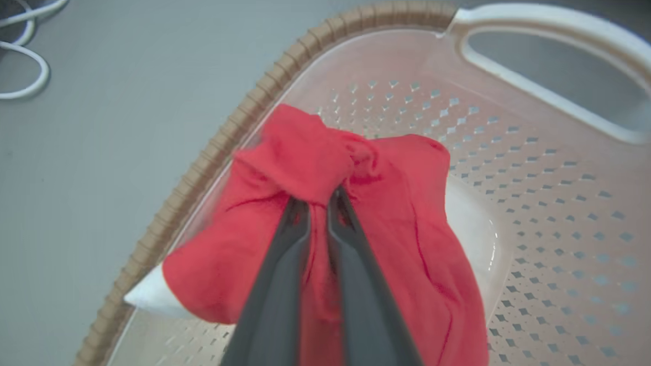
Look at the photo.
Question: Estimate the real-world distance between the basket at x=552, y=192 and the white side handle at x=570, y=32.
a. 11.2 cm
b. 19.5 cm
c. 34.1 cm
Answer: a.

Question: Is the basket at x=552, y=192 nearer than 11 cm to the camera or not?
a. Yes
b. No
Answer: b.

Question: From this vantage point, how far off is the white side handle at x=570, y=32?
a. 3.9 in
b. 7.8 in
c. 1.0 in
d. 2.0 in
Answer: a.

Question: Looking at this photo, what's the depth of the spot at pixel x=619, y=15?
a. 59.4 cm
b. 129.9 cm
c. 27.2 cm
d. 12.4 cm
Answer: c.

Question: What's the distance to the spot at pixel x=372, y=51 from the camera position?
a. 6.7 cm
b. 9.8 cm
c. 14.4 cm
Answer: c.

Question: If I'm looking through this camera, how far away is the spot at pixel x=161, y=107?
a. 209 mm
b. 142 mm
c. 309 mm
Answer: c.

